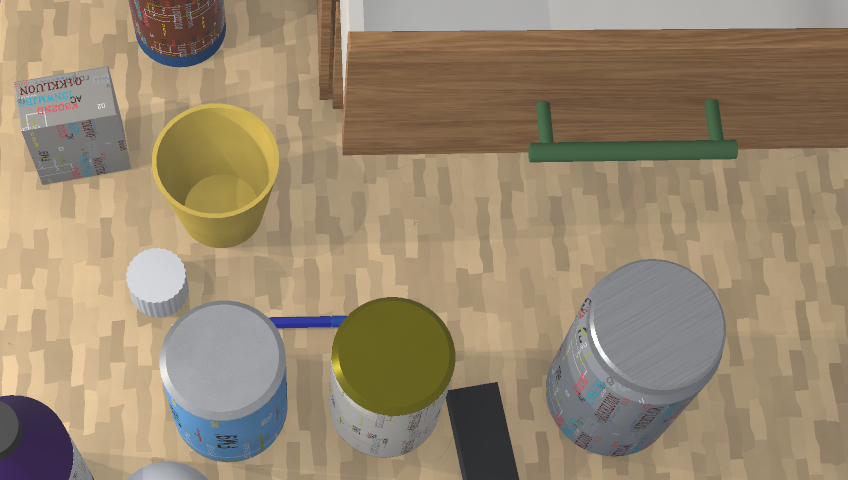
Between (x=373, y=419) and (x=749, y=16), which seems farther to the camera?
(x=749, y=16)

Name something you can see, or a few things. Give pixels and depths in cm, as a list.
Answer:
- cup [216,172]: 101.9 cm
- can [225,380]: 85.7 cm

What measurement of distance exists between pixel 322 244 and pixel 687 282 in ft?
0.89

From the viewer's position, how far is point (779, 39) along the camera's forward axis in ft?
2.58

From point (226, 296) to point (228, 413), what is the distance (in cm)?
15.6

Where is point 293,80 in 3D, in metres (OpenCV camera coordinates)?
(-0.094, -0.115, 1.059)

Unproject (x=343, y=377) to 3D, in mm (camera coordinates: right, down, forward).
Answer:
(-47, 81, 864)

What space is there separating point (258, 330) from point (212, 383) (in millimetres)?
42

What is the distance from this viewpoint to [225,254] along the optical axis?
1.00m

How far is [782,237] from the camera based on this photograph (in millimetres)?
1041

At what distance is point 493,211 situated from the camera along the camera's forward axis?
3.385 ft

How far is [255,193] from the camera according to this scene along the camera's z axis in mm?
1018

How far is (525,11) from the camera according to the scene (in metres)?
0.93

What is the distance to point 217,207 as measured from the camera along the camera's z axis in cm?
101.2

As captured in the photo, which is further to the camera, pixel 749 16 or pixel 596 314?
pixel 749 16

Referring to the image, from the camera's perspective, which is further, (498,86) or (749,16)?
(749,16)

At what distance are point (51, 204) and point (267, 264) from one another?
0.506ft

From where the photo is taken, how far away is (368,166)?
103.7 cm
